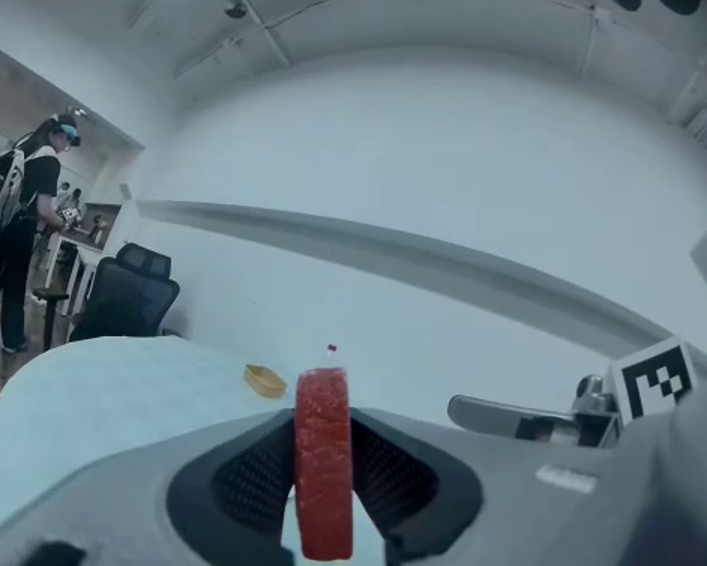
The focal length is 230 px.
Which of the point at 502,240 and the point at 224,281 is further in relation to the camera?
the point at 224,281

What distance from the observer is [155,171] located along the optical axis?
5.817ft

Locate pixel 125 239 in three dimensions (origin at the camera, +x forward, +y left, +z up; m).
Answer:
(1.746, 2.494, 0.563)

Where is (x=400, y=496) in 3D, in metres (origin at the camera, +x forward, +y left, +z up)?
(0.059, -0.019, -0.071)

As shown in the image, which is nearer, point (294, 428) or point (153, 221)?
point (294, 428)

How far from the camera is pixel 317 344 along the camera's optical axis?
1.010m

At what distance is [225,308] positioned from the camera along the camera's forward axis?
1.191m

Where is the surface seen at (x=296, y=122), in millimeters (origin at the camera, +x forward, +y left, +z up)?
(1307, 332, 1068)

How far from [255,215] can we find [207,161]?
817 millimetres

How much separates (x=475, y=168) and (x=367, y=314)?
806 millimetres

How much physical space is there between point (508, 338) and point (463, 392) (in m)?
0.285

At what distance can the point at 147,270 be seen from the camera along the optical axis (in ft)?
3.291

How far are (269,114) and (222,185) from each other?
26.62 inches

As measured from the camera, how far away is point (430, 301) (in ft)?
3.174

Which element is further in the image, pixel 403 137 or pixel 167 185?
pixel 167 185

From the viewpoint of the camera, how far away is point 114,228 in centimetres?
177.2

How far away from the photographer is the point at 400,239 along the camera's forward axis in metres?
0.992

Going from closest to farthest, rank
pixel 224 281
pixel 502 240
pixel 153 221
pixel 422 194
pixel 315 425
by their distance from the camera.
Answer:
pixel 315 425, pixel 502 240, pixel 422 194, pixel 224 281, pixel 153 221

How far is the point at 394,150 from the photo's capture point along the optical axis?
1.048m

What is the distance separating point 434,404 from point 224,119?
2.598m

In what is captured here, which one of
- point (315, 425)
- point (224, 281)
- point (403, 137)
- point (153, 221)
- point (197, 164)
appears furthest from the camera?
point (153, 221)

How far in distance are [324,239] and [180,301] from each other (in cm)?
112.1

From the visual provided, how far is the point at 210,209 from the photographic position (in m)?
1.391
